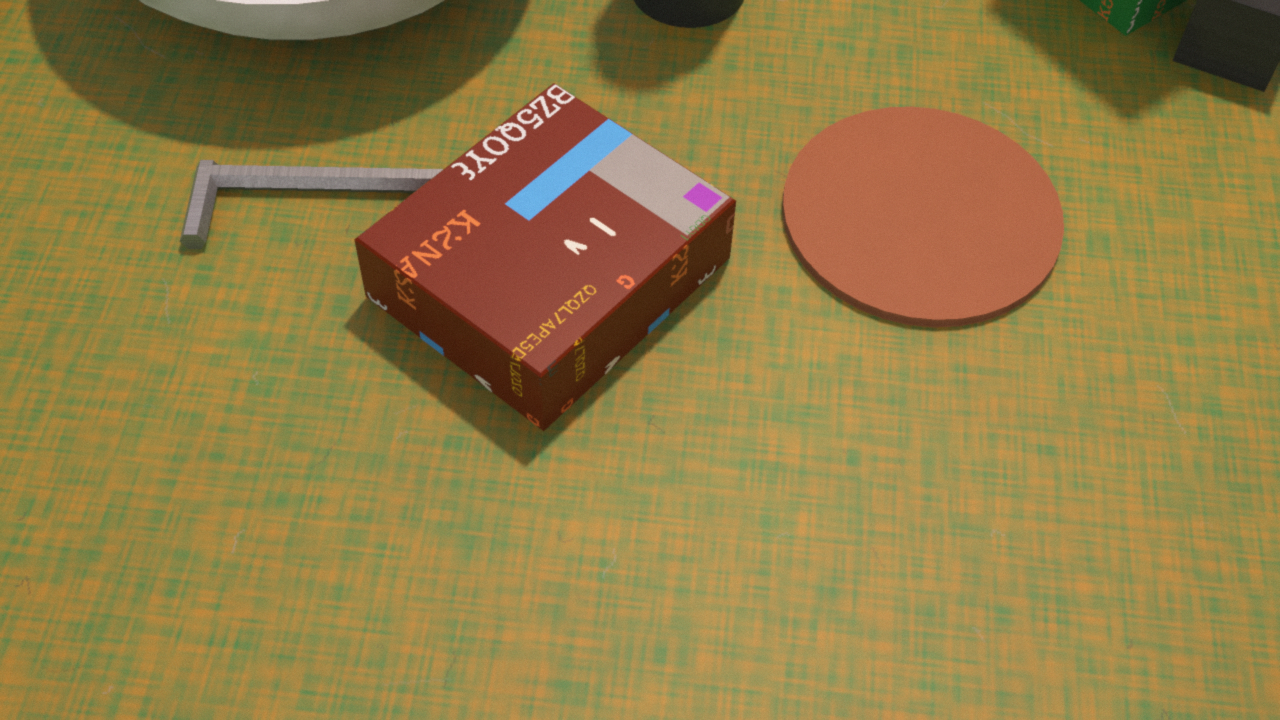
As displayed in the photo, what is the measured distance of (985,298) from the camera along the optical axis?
1.564ft

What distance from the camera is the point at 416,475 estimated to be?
1.444ft

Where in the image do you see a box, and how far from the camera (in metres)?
(546, 252), 0.451 metres

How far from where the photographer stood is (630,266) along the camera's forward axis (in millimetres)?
449

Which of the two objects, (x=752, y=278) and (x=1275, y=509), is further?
(x=752, y=278)

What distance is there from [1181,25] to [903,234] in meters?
0.152

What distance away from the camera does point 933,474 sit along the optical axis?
0.444m

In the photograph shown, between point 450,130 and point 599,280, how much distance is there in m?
0.104

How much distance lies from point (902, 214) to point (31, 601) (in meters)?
0.283

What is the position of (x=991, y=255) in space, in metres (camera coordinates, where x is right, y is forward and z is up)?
(0.111, 0.487, 0.033)

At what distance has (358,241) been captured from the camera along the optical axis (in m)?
0.453

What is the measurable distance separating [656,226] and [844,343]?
0.068 meters

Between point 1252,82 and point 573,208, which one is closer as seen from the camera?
point 573,208

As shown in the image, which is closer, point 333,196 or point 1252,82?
point 333,196

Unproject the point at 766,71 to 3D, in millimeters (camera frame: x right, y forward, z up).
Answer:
(44, 537, 100)

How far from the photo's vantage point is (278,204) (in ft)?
1.632

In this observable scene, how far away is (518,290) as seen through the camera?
443 mm

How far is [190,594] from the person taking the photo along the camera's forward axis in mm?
417
